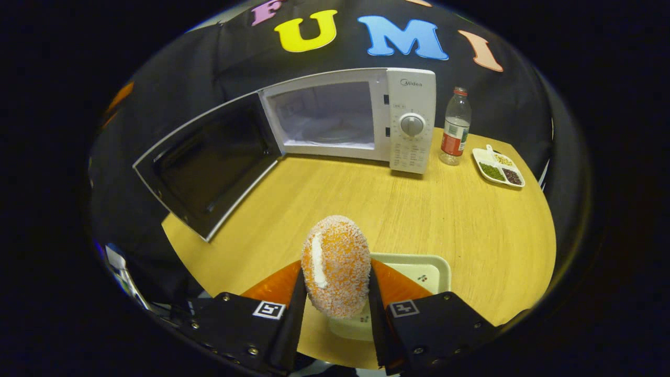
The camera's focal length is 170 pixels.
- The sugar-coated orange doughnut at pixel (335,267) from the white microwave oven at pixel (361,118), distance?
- Around 358 millimetres
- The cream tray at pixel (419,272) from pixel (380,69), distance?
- Around 366 millimetres
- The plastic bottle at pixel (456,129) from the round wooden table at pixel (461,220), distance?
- Around 222 millimetres
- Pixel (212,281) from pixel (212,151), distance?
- Around 297 millimetres
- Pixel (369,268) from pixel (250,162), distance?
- Around 380 millimetres
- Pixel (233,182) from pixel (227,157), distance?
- Around 68 millimetres
